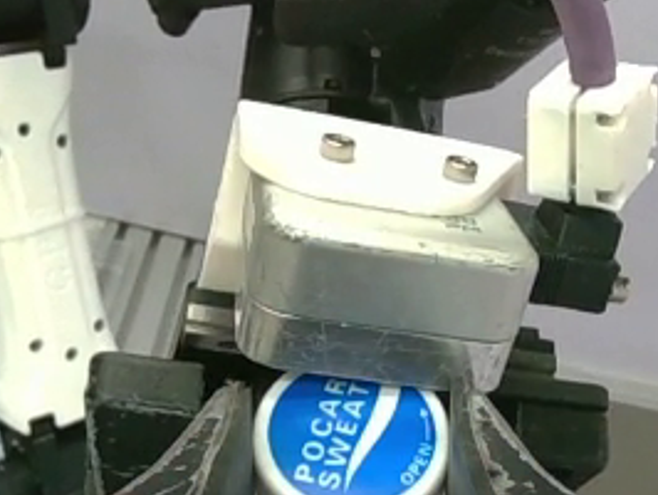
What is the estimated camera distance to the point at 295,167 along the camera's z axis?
0.480 ft

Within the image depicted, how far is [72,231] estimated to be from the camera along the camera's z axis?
497 millimetres

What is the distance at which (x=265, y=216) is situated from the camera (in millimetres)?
139

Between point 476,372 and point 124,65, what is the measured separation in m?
0.662

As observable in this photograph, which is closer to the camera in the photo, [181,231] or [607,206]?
[607,206]

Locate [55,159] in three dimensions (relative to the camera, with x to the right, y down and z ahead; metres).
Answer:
(-0.132, -0.042, 0.479)

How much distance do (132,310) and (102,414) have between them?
631 millimetres

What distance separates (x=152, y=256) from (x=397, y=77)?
25.20 inches

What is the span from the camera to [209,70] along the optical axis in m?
0.756

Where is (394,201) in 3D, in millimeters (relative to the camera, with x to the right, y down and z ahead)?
(10, -7, 143)

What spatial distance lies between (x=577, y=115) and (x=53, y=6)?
35.2 centimetres

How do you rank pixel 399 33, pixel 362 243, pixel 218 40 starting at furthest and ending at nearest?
pixel 218 40
pixel 399 33
pixel 362 243

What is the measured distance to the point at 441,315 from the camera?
0.139 m

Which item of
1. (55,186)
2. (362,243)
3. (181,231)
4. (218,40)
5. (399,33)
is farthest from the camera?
(181,231)

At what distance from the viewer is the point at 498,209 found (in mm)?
149

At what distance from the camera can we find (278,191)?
0.143 metres

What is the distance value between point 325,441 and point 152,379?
64 mm

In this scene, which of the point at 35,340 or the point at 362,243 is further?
the point at 35,340

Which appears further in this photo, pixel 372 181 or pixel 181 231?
pixel 181 231

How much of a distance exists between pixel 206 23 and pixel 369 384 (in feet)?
2.049

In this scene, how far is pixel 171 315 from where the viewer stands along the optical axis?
806mm

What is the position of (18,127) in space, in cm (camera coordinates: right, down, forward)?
(-14.5, -5.6, 46.4)

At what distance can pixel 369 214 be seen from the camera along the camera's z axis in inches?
5.59
